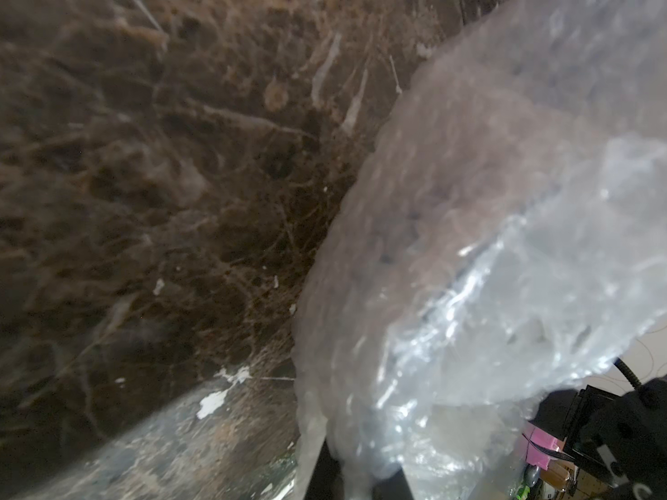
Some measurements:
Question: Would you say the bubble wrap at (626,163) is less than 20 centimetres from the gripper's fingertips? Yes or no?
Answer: Yes

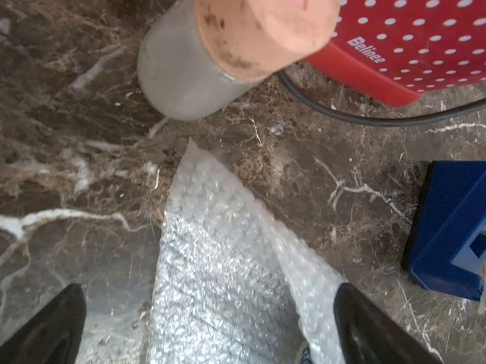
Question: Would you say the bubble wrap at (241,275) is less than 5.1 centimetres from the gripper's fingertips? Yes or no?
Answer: No

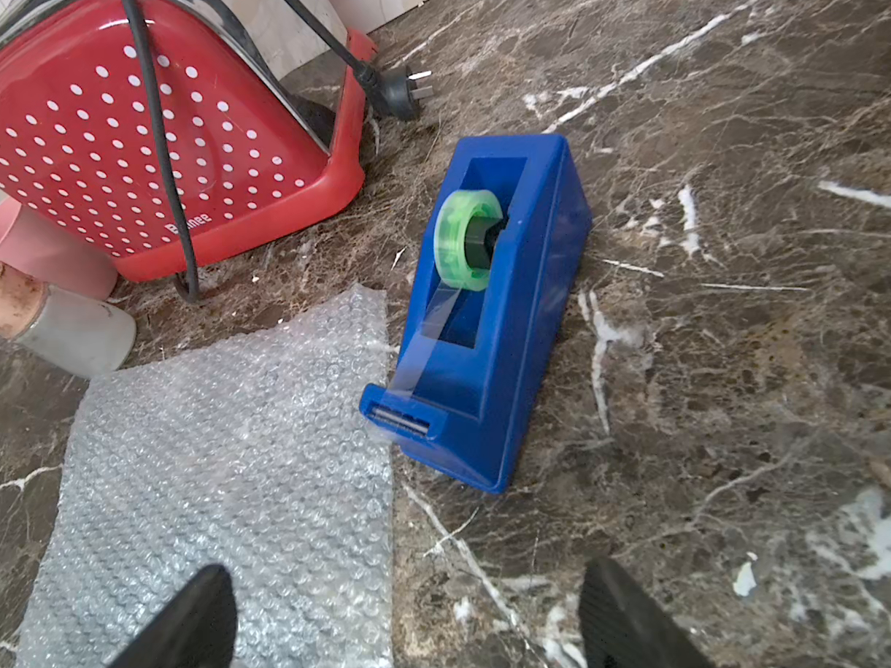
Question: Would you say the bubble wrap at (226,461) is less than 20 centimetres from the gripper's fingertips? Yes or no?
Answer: No

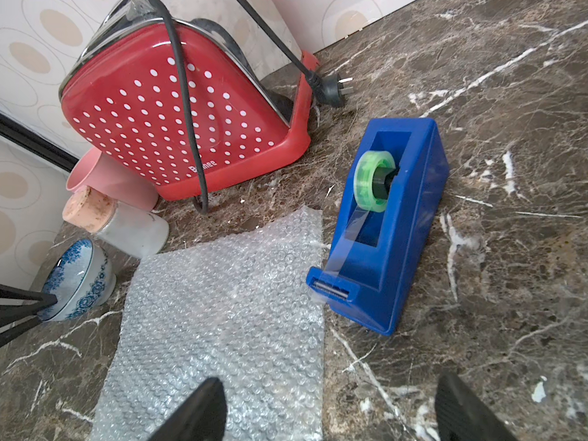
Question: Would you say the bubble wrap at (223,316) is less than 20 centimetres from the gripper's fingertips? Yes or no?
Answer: No

